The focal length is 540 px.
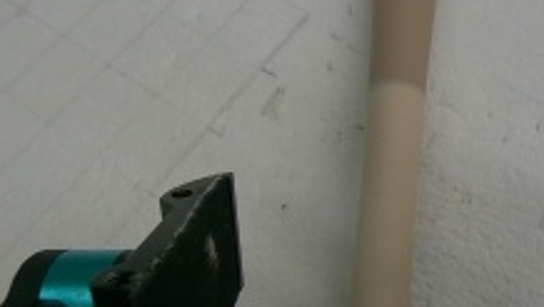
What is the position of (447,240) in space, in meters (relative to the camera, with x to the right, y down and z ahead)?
(0.044, 0.022, 0.132)

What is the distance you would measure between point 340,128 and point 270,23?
0.043m

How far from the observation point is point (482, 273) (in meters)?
0.126

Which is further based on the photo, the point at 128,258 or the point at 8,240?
the point at 8,240

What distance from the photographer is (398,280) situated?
0.128m

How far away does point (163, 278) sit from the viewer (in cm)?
7.1

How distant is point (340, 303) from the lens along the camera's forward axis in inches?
5.10

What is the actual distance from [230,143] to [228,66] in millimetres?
26

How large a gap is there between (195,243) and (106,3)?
0.127 metres

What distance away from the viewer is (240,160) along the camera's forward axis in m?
0.152

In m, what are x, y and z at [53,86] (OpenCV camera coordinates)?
(-0.063, -0.019, 0.174)

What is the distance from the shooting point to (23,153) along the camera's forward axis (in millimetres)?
165

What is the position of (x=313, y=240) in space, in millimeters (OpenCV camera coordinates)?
(11, 22, 138)

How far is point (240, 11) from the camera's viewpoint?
176 millimetres

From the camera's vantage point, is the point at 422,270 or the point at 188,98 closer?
the point at 422,270

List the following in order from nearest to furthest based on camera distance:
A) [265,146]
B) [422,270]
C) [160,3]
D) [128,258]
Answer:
[128,258]
[422,270]
[265,146]
[160,3]

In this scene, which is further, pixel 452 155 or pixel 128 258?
pixel 452 155

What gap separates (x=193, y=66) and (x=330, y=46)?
0.135 feet

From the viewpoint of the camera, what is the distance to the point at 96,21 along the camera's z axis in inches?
7.21

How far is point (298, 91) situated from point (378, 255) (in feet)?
0.179

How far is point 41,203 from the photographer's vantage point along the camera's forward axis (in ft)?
0.513

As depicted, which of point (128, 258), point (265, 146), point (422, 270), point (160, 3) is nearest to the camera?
point (128, 258)

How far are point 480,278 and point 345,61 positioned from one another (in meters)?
0.074
